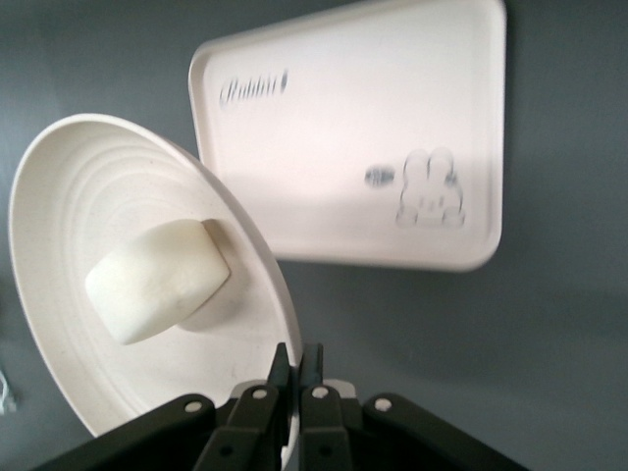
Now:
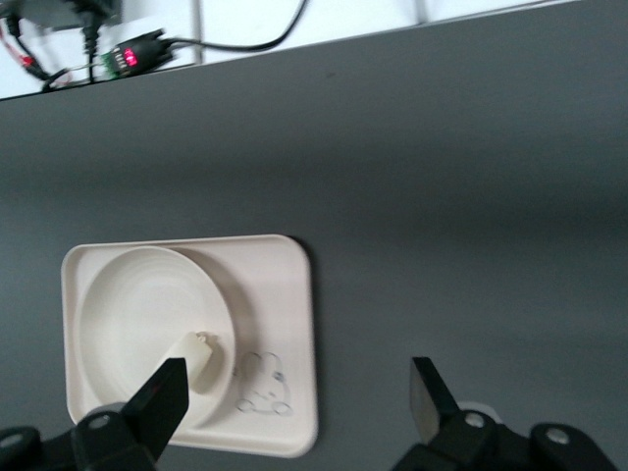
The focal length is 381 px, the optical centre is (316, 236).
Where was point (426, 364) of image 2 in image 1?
on the gripper
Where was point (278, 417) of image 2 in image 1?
[448, 224]
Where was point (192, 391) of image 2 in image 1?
[342, 201]
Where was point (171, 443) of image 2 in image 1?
[320, 257]
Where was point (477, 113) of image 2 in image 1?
out of view
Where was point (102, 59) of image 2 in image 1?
out of view
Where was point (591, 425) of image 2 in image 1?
out of view
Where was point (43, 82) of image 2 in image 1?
out of view
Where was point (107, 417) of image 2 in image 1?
on the gripper
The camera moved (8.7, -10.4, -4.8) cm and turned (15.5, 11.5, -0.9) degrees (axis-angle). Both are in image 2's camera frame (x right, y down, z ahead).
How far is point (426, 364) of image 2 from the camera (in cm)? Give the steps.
In image 1: it moves with the camera, so can't triangulate
Depth by eye ≈ 14.0 cm
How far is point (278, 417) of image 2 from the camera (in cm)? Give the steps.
In image 1: (448, 224)
Lens distortion: small
Without the rotation = (448, 224) rotated by (-15.5, -11.5, 0.9) degrees = (368, 329)
Parallax in x = 368 - 278 = 90 px
Pixels from centre = 368 - 316 = 52 px
Depth = (focal length · move right - pixels from centre · move ahead) / parallax = (381 · 8.7 - 52 · (-4.8)) / 90 = (3314.7 - (-249.6)) / 90 = 3564.3 / 90 = 39.6 cm
